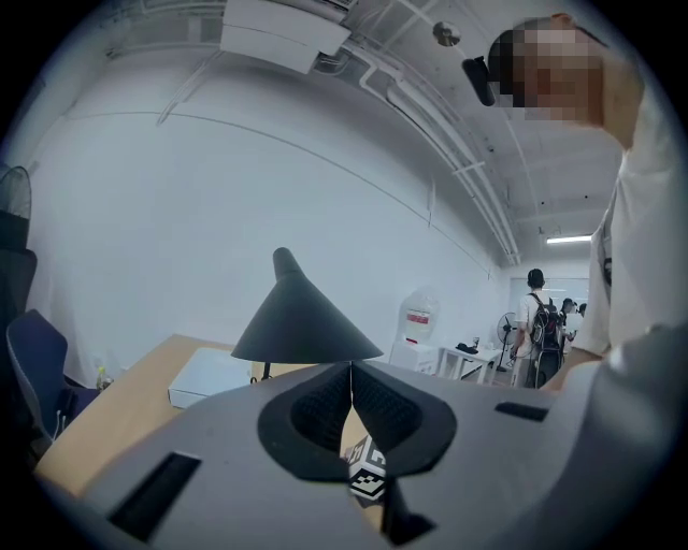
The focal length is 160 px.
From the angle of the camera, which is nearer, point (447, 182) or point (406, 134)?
point (406, 134)

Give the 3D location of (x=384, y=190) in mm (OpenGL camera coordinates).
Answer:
(350, 788, -1360)

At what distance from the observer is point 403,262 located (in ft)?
4.76

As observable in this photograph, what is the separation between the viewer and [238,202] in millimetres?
820

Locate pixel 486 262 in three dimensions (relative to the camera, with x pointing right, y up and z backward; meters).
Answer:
(2.873, 0.289, -2.710)

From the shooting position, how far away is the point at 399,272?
1.42m

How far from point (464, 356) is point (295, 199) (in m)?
2.23

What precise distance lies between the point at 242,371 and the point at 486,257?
402.0 cm

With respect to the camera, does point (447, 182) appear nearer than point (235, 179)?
No

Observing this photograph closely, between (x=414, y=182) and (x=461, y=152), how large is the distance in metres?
0.64

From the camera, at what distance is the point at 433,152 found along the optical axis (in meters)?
1.87

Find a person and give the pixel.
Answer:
(528, 323)

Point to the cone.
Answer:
(304, 317)

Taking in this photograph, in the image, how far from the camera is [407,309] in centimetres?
137.8

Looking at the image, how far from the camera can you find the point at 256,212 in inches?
34.42

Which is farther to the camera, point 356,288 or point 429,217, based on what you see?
point 429,217

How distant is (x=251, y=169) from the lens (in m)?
0.84

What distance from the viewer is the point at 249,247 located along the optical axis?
862 mm

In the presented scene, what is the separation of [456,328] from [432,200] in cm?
176.1
